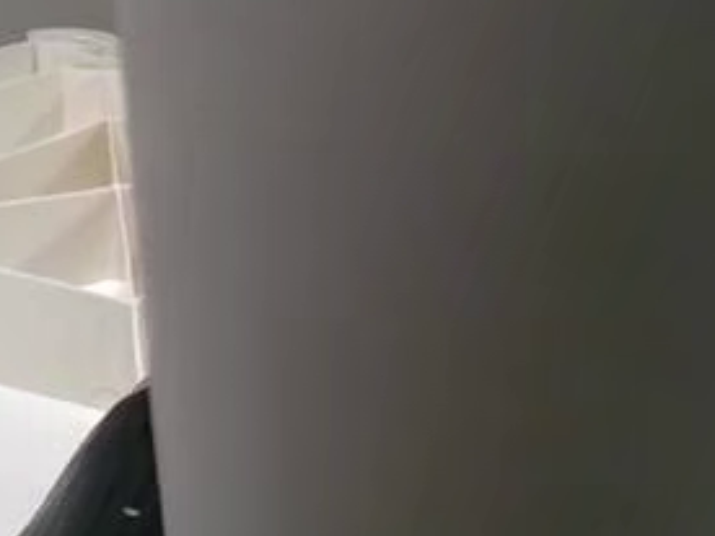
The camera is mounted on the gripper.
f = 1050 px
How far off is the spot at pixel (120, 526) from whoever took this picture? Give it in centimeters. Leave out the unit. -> 6.6
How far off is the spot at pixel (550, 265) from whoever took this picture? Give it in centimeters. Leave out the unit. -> 5.0
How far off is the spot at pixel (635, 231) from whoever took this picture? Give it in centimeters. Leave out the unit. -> 4.9
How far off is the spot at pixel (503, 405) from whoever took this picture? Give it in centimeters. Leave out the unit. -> 5.3
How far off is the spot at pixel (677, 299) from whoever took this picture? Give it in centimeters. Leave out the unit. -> 5.0
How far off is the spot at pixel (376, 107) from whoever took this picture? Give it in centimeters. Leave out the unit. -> 4.9
